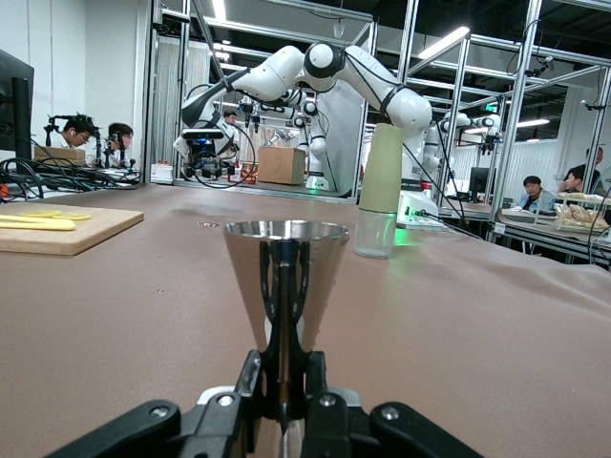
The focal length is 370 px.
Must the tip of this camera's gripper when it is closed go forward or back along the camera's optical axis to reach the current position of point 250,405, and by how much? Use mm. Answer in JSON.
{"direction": "back", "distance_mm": 39}

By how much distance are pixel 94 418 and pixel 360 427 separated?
15.5 centimetres

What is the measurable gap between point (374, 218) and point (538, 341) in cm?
34.4

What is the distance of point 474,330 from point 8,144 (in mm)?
1457

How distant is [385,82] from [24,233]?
954 millimetres

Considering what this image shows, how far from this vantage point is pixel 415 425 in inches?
4.09

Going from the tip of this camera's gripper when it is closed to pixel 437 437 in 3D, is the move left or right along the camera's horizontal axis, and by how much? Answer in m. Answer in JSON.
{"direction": "right", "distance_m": 0.045}

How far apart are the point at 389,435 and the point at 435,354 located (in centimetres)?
22.6

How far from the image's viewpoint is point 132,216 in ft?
2.361

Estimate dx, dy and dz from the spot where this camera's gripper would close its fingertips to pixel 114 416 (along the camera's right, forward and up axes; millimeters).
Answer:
(-92, 29, -34)

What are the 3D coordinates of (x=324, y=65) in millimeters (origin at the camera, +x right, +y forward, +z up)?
(42, 1014, 462)

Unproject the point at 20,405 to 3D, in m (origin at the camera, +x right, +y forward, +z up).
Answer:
(-0.152, 0.193, -0.091)

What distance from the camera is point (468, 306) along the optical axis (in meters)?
0.445

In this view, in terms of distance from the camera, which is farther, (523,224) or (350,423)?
(523,224)

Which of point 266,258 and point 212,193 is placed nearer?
point 266,258

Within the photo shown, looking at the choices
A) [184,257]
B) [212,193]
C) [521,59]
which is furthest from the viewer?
[521,59]

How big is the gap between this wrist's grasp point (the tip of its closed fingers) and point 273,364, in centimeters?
3.8

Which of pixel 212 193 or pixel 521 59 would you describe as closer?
pixel 212 193

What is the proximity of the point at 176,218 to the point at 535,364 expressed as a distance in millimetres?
745

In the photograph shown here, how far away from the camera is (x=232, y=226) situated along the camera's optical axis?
14.0 cm

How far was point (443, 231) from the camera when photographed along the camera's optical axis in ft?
3.831

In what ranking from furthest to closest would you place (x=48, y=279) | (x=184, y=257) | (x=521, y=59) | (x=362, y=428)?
(x=521, y=59), (x=184, y=257), (x=48, y=279), (x=362, y=428)

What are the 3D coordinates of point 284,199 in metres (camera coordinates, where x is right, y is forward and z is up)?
(-0.110, 1.706, 0.153)

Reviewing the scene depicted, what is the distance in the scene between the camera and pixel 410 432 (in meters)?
0.100

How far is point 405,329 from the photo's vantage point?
0.354 metres

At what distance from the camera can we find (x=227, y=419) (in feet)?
0.353

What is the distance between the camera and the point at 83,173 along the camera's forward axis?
1436 mm
